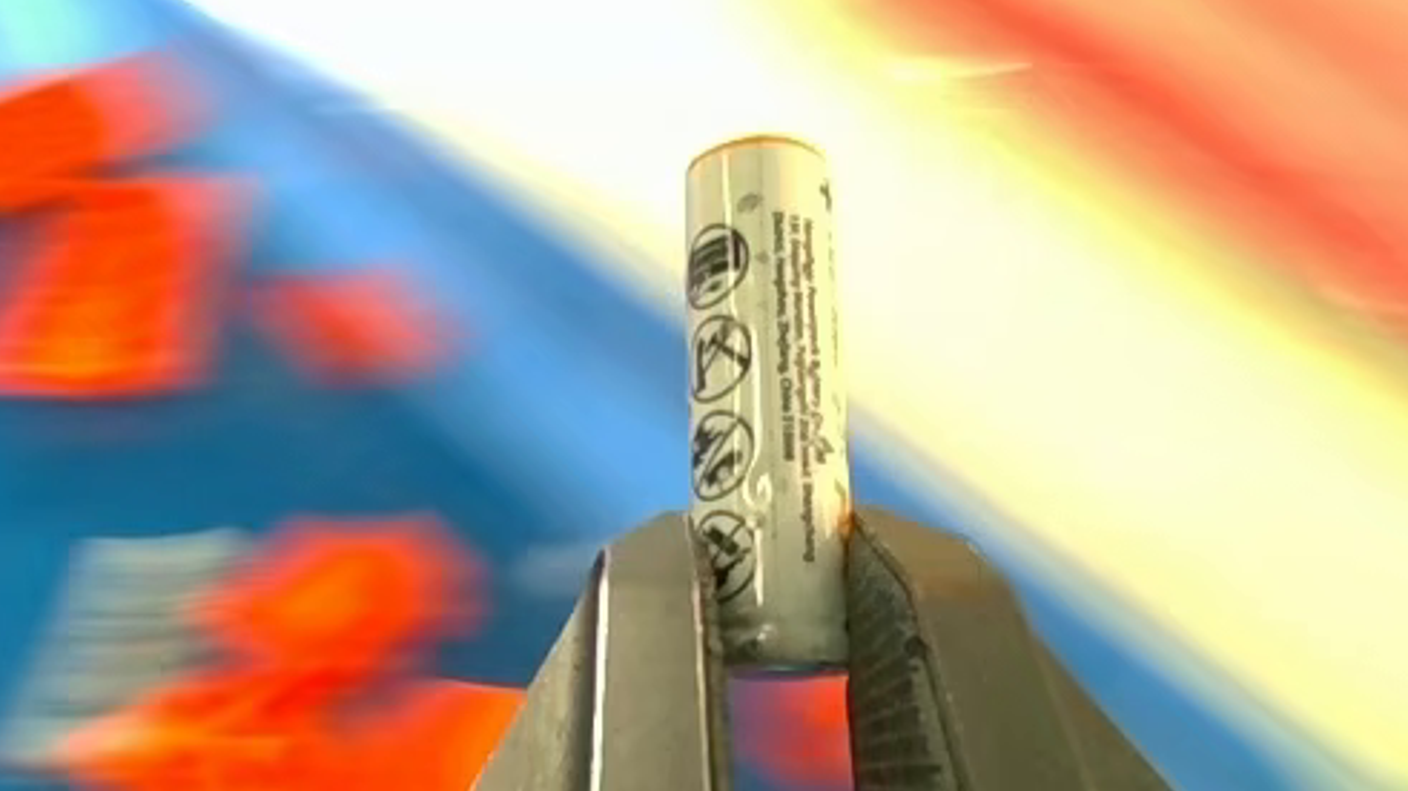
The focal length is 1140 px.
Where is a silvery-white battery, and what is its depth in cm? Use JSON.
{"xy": [769, 405], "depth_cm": 9.9}
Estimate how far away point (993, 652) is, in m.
0.071
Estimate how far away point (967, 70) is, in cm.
30.5
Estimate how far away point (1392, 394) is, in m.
0.252
